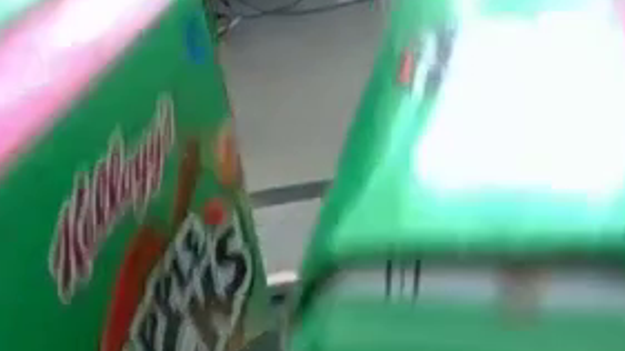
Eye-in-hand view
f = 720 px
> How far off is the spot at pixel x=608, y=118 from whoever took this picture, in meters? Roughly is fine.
0.07
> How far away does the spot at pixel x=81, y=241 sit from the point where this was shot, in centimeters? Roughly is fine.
9
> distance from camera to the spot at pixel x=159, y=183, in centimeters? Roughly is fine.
10
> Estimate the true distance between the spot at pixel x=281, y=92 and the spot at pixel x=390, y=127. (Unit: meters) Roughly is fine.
2.28
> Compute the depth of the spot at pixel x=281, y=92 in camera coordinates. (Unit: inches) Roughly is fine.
92
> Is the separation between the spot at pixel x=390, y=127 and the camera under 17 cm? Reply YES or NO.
YES.
